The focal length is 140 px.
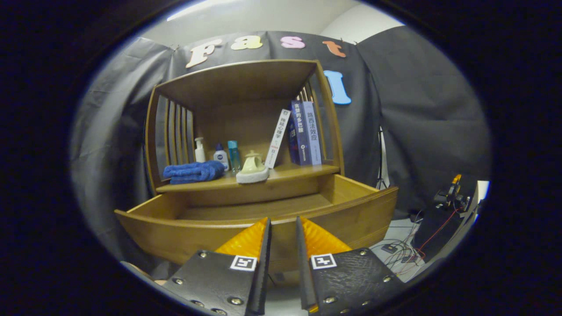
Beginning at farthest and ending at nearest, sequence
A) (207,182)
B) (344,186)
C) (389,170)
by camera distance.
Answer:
(389,170)
(207,182)
(344,186)

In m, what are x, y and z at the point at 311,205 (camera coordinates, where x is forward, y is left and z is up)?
(0.394, -0.077, -0.138)

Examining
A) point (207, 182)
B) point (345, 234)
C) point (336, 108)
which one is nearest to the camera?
point (345, 234)

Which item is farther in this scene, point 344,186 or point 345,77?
point 345,77

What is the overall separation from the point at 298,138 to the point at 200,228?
431 millimetres

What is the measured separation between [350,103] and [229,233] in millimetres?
997

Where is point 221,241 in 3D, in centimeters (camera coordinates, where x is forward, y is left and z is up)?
(15.3, 8.4, -11.9)

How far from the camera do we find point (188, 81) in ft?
1.056

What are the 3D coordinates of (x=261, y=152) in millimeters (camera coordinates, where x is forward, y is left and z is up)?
(683, 114, 65)

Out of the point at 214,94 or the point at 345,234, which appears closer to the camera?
the point at 345,234

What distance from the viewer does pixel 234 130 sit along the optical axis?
65.5 centimetres

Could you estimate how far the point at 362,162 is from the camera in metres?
0.869

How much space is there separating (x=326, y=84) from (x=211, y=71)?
0.359 m

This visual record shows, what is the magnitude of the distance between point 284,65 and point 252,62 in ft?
0.346

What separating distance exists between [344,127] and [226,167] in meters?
0.715

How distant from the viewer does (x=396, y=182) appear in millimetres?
901

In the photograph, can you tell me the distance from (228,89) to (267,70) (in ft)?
0.630

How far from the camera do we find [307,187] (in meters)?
0.484

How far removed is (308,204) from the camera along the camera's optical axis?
1.334 feet

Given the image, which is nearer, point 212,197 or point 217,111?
point 212,197

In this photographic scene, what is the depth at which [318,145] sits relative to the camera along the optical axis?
47.5 cm

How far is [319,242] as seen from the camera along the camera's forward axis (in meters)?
0.094

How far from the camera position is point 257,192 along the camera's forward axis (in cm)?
46.4
